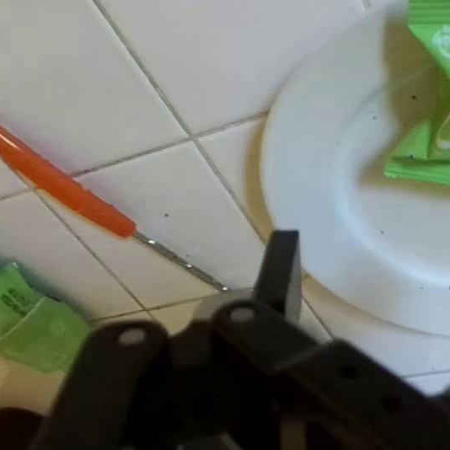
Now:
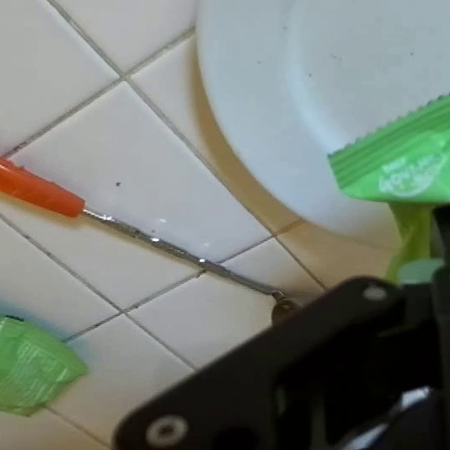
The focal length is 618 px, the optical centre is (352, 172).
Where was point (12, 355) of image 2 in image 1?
[44, 327]
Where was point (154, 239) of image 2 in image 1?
[188, 265]
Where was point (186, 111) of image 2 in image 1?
[239, 174]
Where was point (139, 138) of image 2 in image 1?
[193, 185]
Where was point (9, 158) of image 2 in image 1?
[78, 179]
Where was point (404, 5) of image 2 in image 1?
hidden
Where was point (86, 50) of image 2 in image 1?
[165, 112]
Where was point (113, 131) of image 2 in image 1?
[172, 175]
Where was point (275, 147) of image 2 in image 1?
[310, 225]
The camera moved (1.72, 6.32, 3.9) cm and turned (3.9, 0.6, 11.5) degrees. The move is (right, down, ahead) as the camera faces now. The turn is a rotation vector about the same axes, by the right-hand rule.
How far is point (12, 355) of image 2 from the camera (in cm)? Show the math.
Match in image 1: (44, 327)
Lens distortion: small
Corrected for the turn = (44, 327) rotated by (-3.9, -0.6, -11.5) degrees = (71, 434)
Parallax in y = 434 - 355 = 79 px
Pixels from centre = 434 - 172 = 262 px
Depth = (focal length * move down - pixels from centre * move ahead) / parallax = (618 * 6.32 - 262 * 3.9) / 79 = (3905.76 - 1021.8) / 79 = 2883.96 / 79 = 36.5 cm
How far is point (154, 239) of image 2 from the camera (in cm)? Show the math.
Match in image 1: (188, 265)
Lens distortion: small
Corrected for the turn = (188, 265) rotated by (-3.9, -0.6, -11.5) degrees = (205, 341)
Parallax in y = 341 - 239 = 102 px
Pixels from centre = 341 - 172 = 169 px
Depth = (focal length * move down - pixels from centre * move ahead) / parallax = (618 * 6.32 - 169 * 3.9) / 102 = (3905.76 - 659.1) / 102 = 3246.66 / 102 = 31.8 cm
